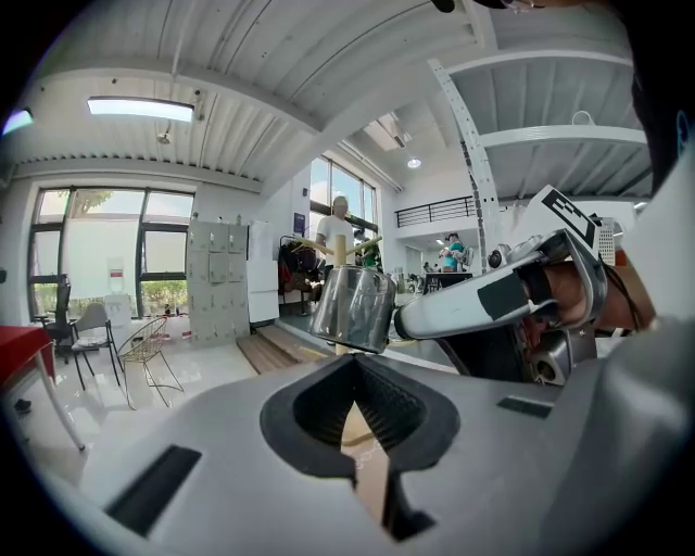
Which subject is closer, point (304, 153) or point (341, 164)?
point (304, 153)

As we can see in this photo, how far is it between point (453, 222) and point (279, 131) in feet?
21.11

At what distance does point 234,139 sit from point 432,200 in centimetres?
681.4

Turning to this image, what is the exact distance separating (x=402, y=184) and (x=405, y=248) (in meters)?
3.01

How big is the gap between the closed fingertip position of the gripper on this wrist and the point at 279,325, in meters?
2.81

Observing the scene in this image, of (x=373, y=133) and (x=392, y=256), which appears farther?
(x=392, y=256)

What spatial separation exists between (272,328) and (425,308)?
282.7cm

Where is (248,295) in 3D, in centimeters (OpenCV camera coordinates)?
(-164.8, 34.9, 236.9)

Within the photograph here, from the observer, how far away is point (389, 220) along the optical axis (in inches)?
268.59

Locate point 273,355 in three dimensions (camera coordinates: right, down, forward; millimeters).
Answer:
(-923, 968, 1723)

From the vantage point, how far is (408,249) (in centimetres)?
760.7

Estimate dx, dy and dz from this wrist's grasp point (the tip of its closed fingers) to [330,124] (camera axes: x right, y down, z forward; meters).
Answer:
(-0.237, -1.740, 1.346)

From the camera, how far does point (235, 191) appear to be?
2.55 meters

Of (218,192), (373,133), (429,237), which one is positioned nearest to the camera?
(218,192)

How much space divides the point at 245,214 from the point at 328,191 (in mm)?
2755

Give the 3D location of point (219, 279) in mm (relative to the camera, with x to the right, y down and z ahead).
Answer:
(-1948, 81, 2061)

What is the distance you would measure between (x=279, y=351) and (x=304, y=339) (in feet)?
1.17

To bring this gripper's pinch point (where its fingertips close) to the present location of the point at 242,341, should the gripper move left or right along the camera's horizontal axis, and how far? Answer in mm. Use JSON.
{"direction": "left", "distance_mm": 1609}

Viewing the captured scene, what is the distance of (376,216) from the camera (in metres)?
6.63

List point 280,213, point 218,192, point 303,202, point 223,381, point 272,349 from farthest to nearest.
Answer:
1. point 303,202
2. point 280,213
3. point 218,192
4. point 272,349
5. point 223,381

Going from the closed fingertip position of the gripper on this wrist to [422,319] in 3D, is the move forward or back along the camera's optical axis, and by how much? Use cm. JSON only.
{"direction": "back", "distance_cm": 2.7}

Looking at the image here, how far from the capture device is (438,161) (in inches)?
215.31

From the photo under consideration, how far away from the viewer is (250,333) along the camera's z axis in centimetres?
238.4

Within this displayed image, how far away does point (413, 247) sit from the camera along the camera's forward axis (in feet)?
25.31

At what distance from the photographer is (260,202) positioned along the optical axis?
2943 mm

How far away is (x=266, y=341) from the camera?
2.07 metres

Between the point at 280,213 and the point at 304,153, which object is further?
the point at 280,213
